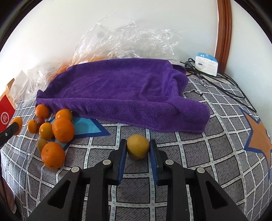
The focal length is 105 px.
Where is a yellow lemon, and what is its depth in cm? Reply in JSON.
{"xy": [138, 146], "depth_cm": 10.1}
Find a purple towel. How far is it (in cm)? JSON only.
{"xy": [125, 91], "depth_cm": 21.1}
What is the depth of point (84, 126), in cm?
16.1
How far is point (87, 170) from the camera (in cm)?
6.7
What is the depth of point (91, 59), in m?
0.324
